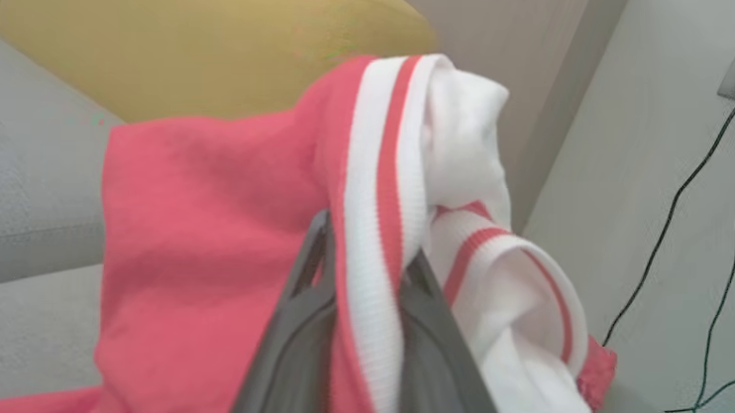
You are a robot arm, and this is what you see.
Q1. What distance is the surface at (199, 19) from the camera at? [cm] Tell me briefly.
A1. The surface at (199, 19) lies at roughly 71.4cm from the camera.

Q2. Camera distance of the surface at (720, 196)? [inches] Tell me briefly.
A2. The range from the camera to the surface at (720, 196) is 25.3in.

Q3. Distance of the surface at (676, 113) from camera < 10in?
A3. No

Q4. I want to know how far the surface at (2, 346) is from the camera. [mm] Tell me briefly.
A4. From the viewpoint of this photo, the surface at (2, 346) is 291mm away.

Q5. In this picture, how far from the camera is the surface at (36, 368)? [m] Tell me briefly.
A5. The camera is separated from the surface at (36, 368) by 0.280m.

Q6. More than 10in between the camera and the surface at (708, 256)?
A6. Yes

